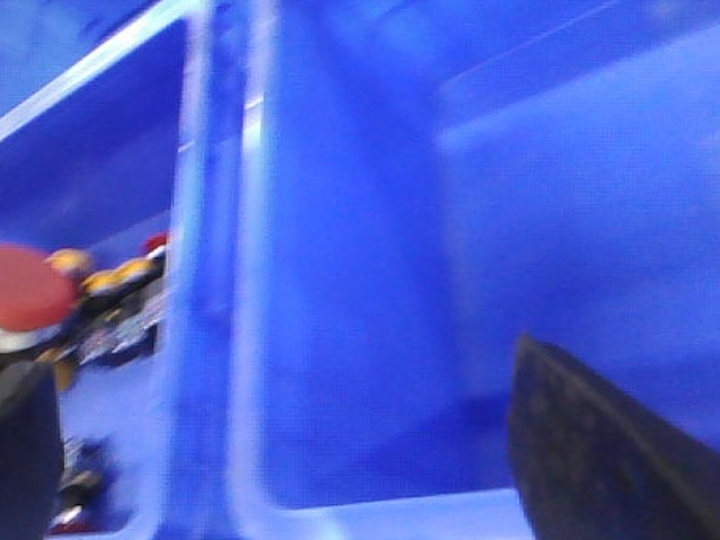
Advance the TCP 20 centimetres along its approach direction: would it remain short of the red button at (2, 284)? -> No
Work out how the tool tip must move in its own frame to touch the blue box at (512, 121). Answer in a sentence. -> Measured from the fingertips in the gripper's frame, the blue box at (512, 121) lies 0.14 metres to the right, 0.05 metres down and 0.34 metres forward.
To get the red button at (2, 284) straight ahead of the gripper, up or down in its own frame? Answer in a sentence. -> In the end effector's frame, the vertical direction toward the red button at (2, 284) is down.
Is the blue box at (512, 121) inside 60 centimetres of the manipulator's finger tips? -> Yes
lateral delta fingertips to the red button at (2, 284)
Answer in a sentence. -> The sideways correction needed to align the end effector with the red button at (2, 284) is 0.08 metres to the left.
